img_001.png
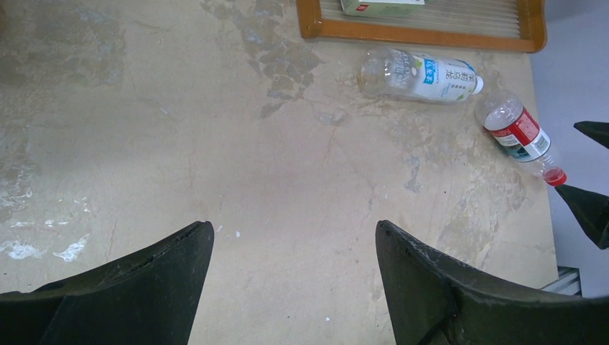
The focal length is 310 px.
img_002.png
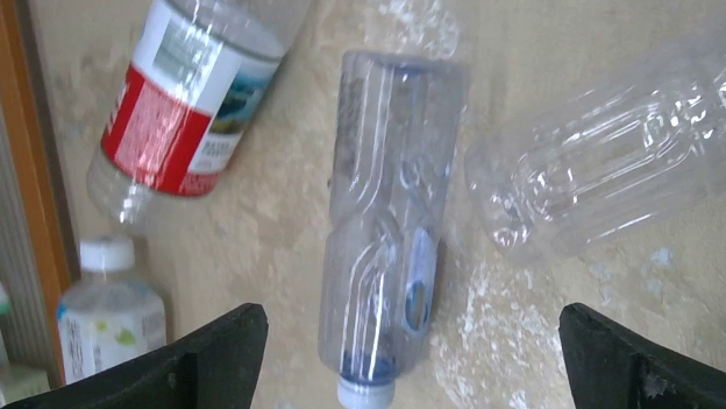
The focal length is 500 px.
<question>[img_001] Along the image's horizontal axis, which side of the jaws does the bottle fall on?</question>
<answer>Right.</answer>
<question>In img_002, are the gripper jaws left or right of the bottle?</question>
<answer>Right.</answer>
